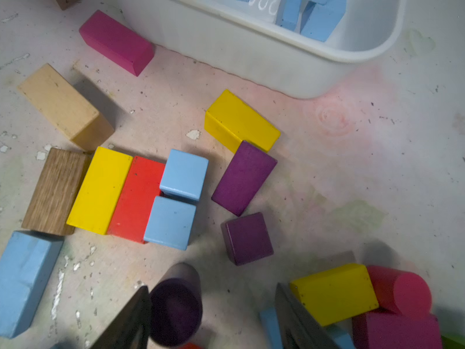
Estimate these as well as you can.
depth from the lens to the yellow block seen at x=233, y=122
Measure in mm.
158 mm.
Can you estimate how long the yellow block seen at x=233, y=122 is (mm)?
57 mm.
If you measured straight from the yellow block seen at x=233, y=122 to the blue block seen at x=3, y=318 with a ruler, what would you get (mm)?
203 mm.
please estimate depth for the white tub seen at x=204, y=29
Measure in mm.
154 mm.
